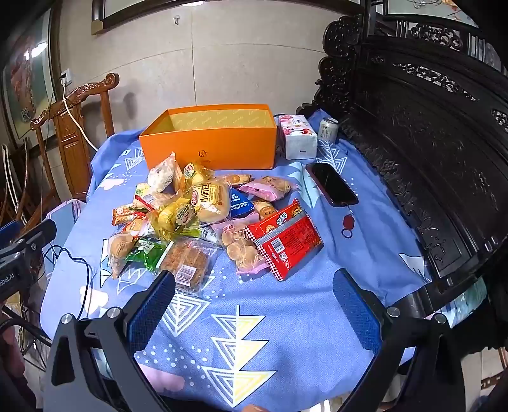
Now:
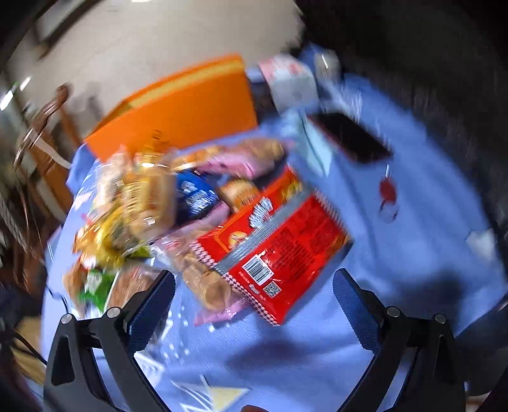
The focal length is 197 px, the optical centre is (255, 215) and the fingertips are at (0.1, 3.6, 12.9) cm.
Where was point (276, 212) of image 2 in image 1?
[288, 219]
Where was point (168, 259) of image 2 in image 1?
[217, 237]
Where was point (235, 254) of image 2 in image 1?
[267, 236]
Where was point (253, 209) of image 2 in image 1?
[278, 215]
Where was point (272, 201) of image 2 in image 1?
[287, 213]
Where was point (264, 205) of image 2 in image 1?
[283, 215]
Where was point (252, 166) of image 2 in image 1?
[275, 194]
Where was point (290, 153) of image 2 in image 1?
[293, 191]
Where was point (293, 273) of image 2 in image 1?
[293, 251]
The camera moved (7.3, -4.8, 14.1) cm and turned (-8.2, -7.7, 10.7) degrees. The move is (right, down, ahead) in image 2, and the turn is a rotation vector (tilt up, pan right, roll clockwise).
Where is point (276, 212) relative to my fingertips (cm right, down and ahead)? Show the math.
In image 1: (288, 219)
Lens distortion: small
Without the rotation = (288, 219) rotated by (8.2, 7.7, -10.7) degrees = (314, 181)
Shift in x = 314 - 276 = 38 px
Pixels from centre = 314 - 255 = 59 px
Depth = (focal length * move right - pixels from centre * move ahead) / shift = (197 * 7.3 - 59 * 14.1) / 38 = (1438.1 - 831.9) / 38 = 606.2 / 38 = 16.0 cm
Right of the camera = (x - centre x) * depth / focal length = (276 - 255) * 16.0 / 197 = 1.7 cm
Down from the camera = (y - centre y) * depth / focal length = (212 - 215) * 16.0 / 197 = -0.2 cm
From the fingertips = (right, down, depth) - fingertips = (1.7, -0.2, 16.0) - (0.1, 3.6, 12.9) = (1.6, -3.8, 3.1) cm
Between the fingers? no
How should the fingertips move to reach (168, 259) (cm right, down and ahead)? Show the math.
In image 1: (217, 237)
Lens distortion: too large to triangulate
Depth: about 18.8 cm
Right of the camera: about -9.0 cm
Down from the camera: about 4.6 cm
From the fingertips = (right, down, depth) - fingertips = (-9.0, 4.6, 18.8) - (0.1, 3.6, 12.9) = (-9.1, 1.0, 5.9) cm
Between the fingers? no
